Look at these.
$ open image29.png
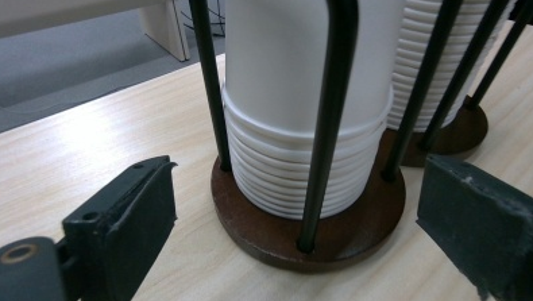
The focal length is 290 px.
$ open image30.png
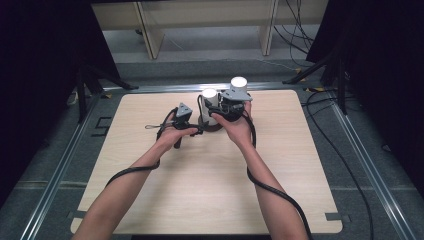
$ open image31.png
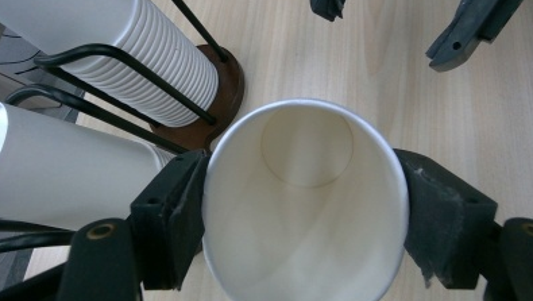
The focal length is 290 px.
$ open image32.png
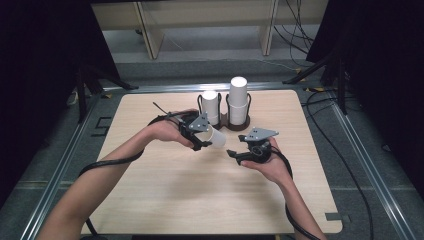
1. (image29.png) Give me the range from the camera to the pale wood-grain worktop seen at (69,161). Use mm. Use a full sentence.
The camera is separated from the pale wood-grain worktop seen at (69,161) by 186 millimetres.
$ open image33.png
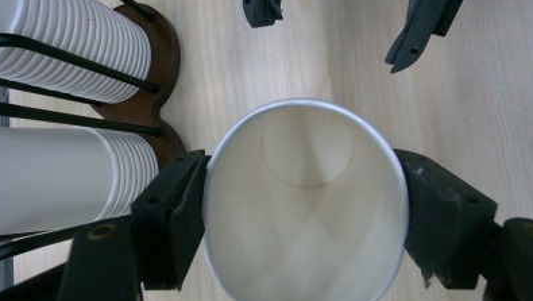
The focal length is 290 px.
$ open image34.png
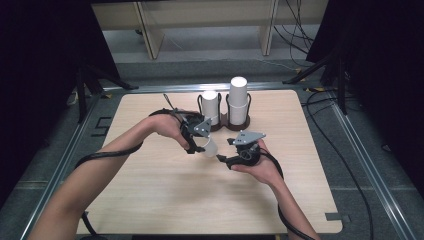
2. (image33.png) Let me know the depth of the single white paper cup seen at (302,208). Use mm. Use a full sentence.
From where the picture was taken, the single white paper cup seen at (302,208) is about 150 millimetres away.
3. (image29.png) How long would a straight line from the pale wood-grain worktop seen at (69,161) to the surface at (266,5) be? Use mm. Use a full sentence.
The vector from the pale wood-grain worktop seen at (69,161) to the surface at (266,5) has a length of 168 millimetres.
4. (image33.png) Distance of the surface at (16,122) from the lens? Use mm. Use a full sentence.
The camera's distance to the surface at (16,122) comes out to 324 millimetres.
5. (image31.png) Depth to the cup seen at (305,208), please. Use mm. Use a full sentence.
The z-distance from the camera to the cup seen at (305,208) is 150 millimetres.
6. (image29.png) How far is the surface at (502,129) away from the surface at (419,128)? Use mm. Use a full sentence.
The direct distance between the surface at (502,129) and the surface at (419,128) works out to 78 millimetres.
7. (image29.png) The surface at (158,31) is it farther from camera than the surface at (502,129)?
yes
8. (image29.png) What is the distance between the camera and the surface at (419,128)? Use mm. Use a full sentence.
Looking through the camera, the surface at (419,128) is about 182 millimetres away.
